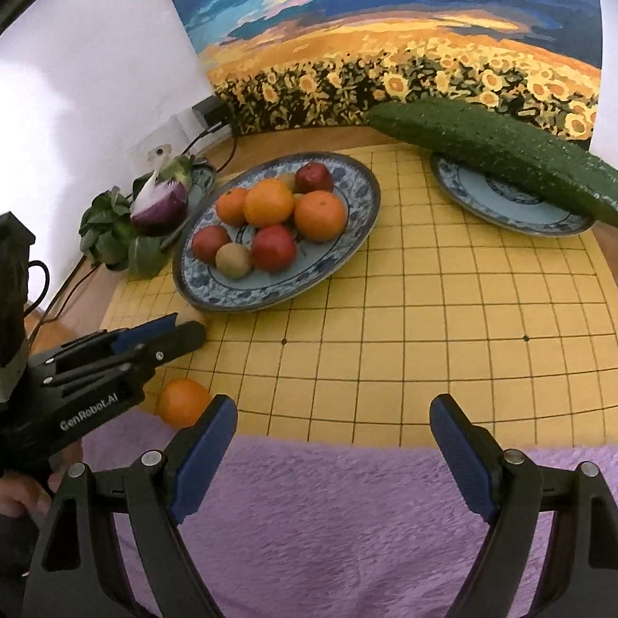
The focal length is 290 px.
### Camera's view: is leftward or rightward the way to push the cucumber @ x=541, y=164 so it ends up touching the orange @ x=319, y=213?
Leftward

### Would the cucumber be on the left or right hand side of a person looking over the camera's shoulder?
Right

